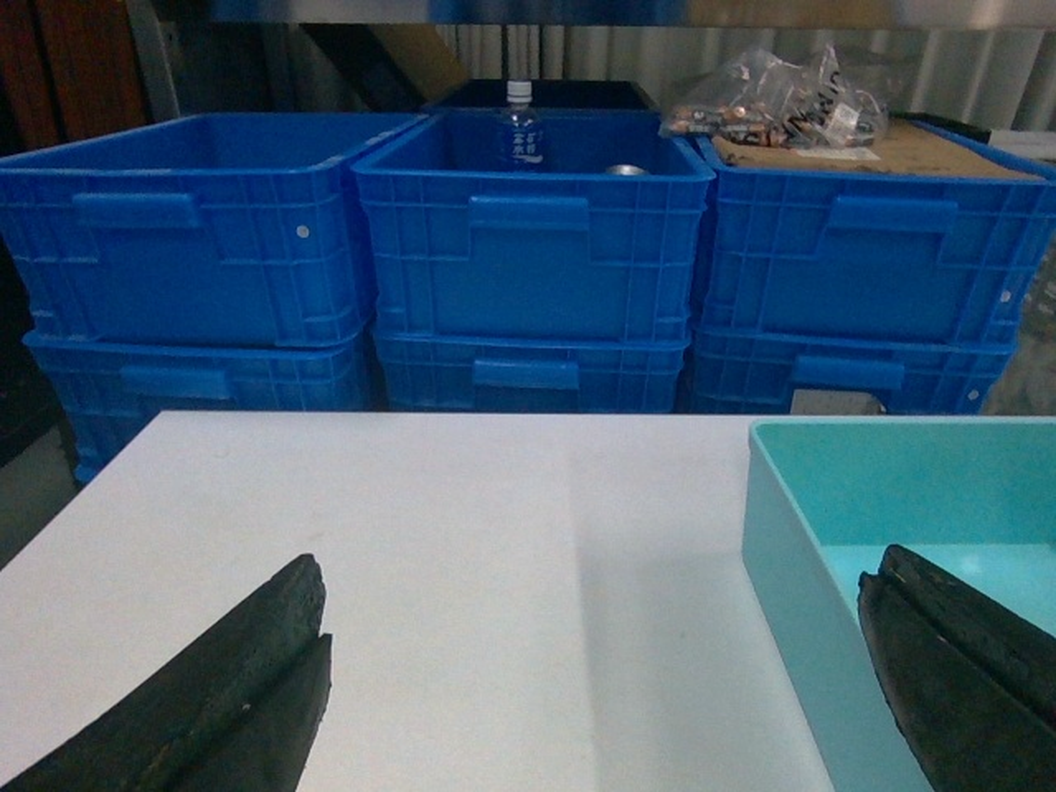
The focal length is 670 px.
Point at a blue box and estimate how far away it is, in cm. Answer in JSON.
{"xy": [111, 386], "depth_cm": 64.3}
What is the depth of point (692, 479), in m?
0.54
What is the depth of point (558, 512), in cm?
50.6
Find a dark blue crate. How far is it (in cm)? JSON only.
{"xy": [485, 375], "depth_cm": 65.6}
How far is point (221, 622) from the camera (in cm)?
8.3
